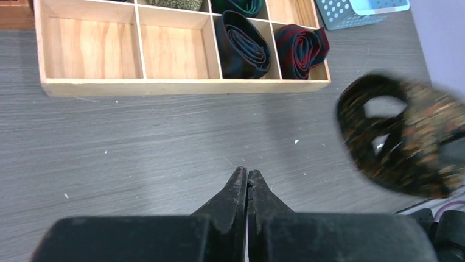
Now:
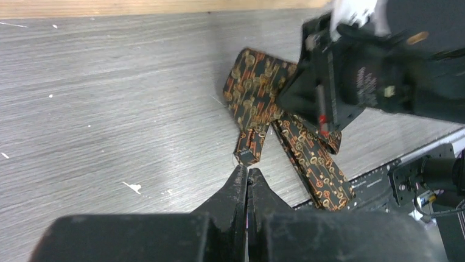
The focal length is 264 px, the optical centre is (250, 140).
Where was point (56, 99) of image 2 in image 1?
[109, 154]
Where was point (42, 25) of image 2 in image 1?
[108, 100]
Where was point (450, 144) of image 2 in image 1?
[429, 209]
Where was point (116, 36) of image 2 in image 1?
[158, 110]
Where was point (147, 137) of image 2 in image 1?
[172, 188]
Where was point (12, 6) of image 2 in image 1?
[95, 90]
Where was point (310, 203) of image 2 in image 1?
hidden
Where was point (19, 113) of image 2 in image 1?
[81, 163]
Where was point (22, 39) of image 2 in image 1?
[93, 110]
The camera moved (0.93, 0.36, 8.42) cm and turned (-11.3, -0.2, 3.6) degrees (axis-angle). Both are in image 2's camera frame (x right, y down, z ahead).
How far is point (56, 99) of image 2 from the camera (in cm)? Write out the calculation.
Match in image 1: (109, 154)
Lens distortion: small
Corrected for the turn = (109, 154) rotated by (11.3, 0.2, -3.6) degrees = (109, 111)
Parallax in x = 109 - 56 = 53 px
Pixels from centre = 109 - 250 = -141 px
Depth = (focal length × move right - pixels from centre × move ahead) / parallax = (264 × 0.93 - (-141) × 8.42) / 53 = (245.52 - (-1187.22)) / 53 = 1432.74 / 53 = 27.0 cm
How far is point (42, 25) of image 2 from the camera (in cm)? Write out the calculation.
Match in image 1: (108, 100)
Lens distortion: small
Corrected for the turn = (108, 100) rotated by (11.3, 0.2, -3.6) degrees = (98, 54)
Parallax in x = 98 - 42 = 56 px
Pixels from centre = 98 - 250 = -152 px
Depth = (focal length × move right - pixels from centre × move ahead) / parallax = (264 × 0.93 - (-152) × 8.42) / 56 = (245.52 - (-1279.84)) / 56 = 1525.36 / 56 = 27.2 cm
